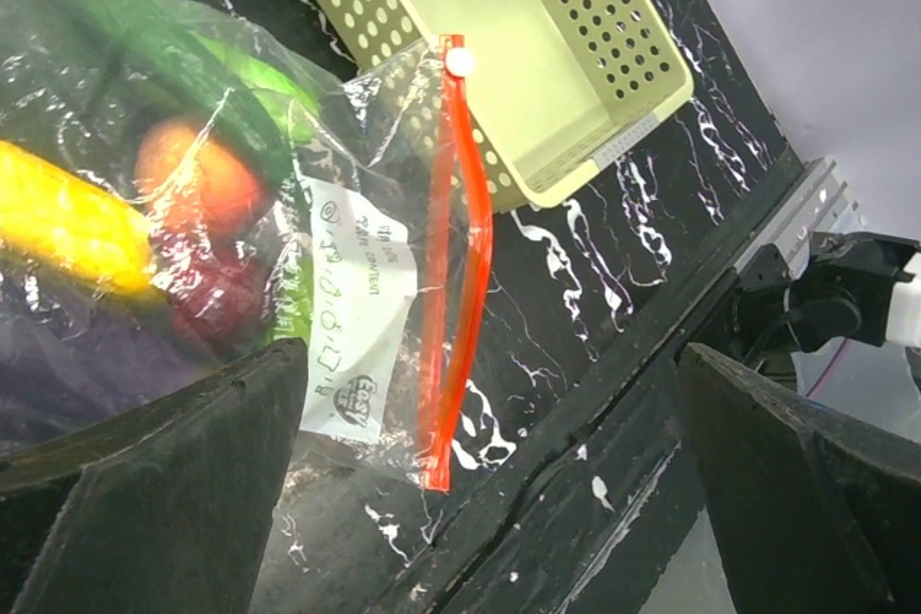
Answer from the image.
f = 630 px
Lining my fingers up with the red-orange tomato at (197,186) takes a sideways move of one hundred thirty-four millimetres to the left.
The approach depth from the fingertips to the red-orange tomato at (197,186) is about one hundred twenty-eight millimetres.
